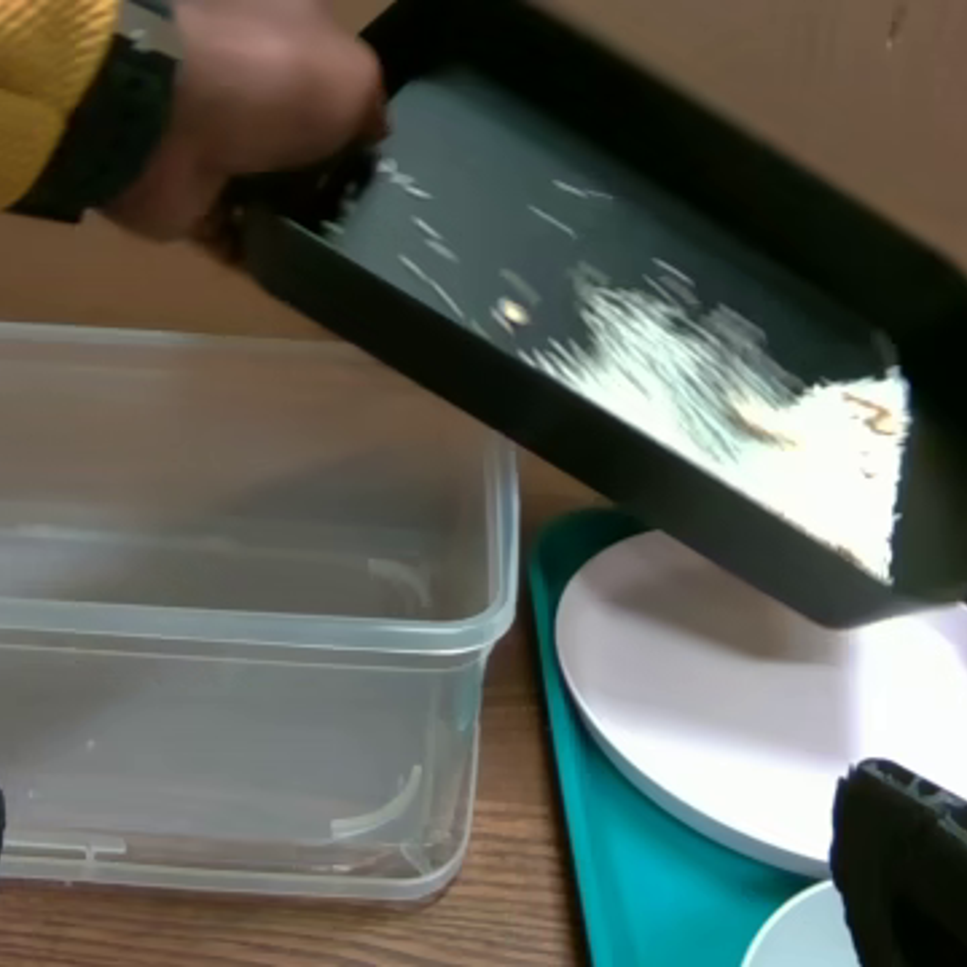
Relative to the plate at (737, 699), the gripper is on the left.
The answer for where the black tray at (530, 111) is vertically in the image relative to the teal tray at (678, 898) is up.
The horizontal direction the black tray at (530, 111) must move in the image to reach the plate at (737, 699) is right.
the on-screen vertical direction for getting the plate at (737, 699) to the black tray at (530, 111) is up
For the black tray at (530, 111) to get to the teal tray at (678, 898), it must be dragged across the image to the right.
